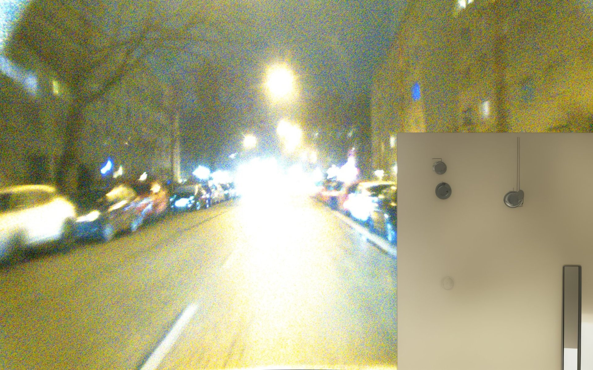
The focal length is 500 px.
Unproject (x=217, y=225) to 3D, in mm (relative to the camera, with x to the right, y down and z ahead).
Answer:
(-2738, 1365, 16320)

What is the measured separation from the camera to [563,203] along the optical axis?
4.26 metres

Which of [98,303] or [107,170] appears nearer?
[98,303]

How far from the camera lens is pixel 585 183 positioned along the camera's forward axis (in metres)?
4.00

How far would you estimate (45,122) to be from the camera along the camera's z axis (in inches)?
1486

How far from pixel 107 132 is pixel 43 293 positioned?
155 feet

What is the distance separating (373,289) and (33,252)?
655cm

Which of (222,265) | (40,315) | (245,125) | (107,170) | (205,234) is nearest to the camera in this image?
(40,315)

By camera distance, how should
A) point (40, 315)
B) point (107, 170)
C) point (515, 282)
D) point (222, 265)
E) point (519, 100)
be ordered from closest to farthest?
1. point (515, 282)
2. point (40, 315)
3. point (222, 265)
4. point (519, 100)
5. point (107, 170)

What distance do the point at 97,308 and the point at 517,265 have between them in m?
4.79

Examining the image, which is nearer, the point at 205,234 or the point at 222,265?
the point at 222,265

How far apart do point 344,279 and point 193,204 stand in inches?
798

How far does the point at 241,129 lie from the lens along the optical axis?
2532 inches

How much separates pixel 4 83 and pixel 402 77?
33795 mm

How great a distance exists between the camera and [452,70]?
3823cm

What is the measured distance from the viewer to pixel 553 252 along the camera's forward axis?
4.17 metres

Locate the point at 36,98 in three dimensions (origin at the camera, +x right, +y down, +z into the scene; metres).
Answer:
(-19.28, -5.78, 36.35)

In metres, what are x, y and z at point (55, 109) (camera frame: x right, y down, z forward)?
(-19.34, -5.47, 39.28)

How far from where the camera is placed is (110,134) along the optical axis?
51645 millimetres

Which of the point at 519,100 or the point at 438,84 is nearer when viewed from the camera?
the point at 519,100

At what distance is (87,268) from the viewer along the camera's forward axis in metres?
9.12

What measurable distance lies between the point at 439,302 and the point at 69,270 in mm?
6357

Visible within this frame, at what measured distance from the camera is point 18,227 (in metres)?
8.93
